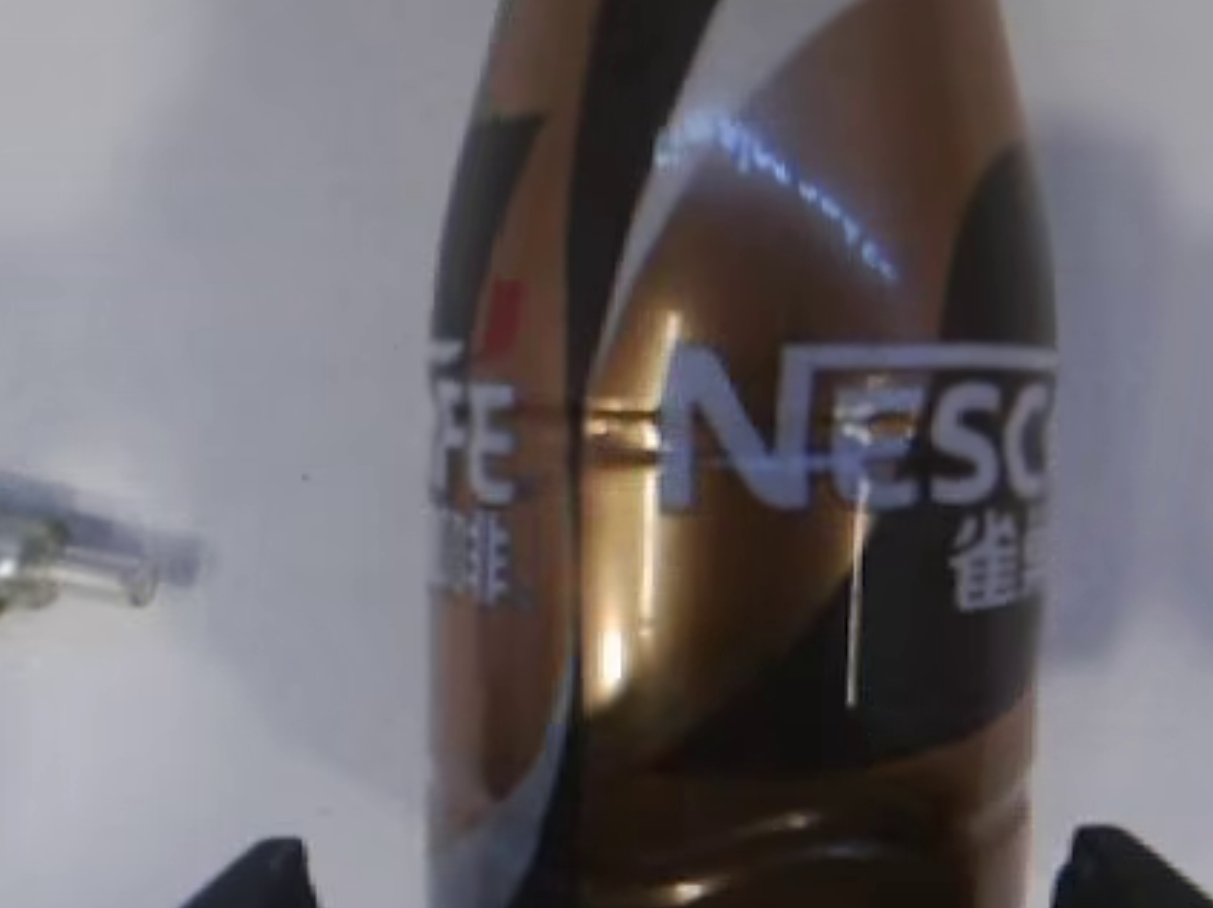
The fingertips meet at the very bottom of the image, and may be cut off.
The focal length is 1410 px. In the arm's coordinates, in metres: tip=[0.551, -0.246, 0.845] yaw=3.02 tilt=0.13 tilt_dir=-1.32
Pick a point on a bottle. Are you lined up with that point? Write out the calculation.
Bottle: at (745, 366)
Where the gripper would land: (676, 873)
Error right in the image ≈ 0.006 m
Error up in the image ≈ 0.044 m
Image right, in the arm's axes = (cos(yaw), sin(yaw)) = (cos(3.02), sin(3.02)) = (-0.993, 0.121)
Image up, in the arm's axes = (-sin(yaw), cos(yaw)) = (-0.121, -0.993)
Move = error right × image right + error up × image up = 0.006 × (-0.993, 0.121) + 0.044 × (-0.121, -0.993) = (-0.011, -0.043) m
Target = tip + move = (0.551, -0.246) + (-0.011, -0.043) = (0.540, -0.289) m
Length of the move = √((-0.011)² + (-0.043)²) = 0.044 m
Lined up (within 0.02 m)? 0.044 ≥ 0.02, so no
